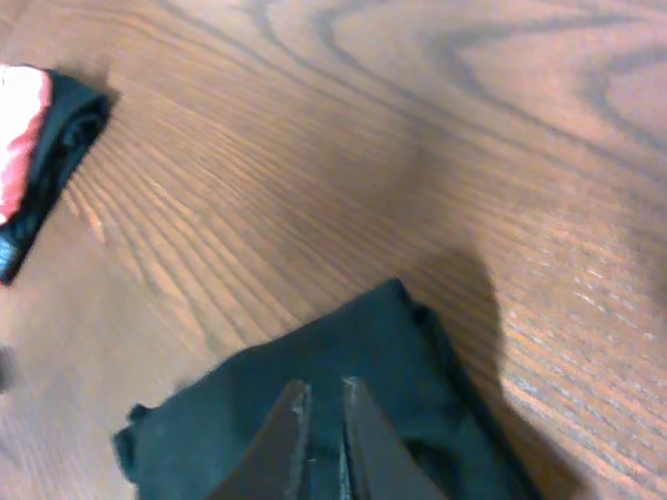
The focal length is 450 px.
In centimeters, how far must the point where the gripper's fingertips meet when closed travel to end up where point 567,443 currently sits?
15.0

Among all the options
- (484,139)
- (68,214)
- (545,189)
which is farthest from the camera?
(68,214)

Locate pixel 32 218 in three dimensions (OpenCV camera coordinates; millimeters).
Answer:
(-304, -32, 446)

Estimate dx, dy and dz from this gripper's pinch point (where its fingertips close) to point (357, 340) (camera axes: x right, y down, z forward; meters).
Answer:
(0.013, 0.008, 0.114)

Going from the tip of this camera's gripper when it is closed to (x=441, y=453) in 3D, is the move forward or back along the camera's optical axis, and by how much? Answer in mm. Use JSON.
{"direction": "forward", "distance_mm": 98}

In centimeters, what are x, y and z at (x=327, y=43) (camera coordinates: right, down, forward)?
(-0.5, -15.6, 33.8)

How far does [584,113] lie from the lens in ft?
0.76

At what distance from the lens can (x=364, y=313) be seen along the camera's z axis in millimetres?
212

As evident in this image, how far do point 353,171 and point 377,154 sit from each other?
1.8 cm

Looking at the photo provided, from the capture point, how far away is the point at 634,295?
19.8 centimetres

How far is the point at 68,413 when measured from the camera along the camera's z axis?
1.147 ft

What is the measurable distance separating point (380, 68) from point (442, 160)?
3.51 inches

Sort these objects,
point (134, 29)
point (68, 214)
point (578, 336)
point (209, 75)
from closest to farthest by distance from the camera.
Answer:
point (578, 336) < point (209, 75) < point (68, 214) < point (134, 29)

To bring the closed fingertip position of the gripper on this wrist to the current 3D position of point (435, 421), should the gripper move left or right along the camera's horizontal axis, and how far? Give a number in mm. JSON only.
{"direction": "right", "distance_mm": 45}

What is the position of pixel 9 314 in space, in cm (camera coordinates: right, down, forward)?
(-32.0, 6.4, 43.5)

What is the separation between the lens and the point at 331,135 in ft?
1.01

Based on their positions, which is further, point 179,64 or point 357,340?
point 179,64

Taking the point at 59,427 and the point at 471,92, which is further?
the point at 59,427

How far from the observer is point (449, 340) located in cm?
22.9

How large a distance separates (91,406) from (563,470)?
32.1 cm

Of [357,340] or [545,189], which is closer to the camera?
[357,340]

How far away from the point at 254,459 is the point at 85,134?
476mm

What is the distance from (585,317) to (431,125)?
137 millimetres

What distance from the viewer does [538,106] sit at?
24.5 cm

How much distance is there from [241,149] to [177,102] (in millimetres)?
110

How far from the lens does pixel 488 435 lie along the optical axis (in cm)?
20.2

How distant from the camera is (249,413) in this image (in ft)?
0.70
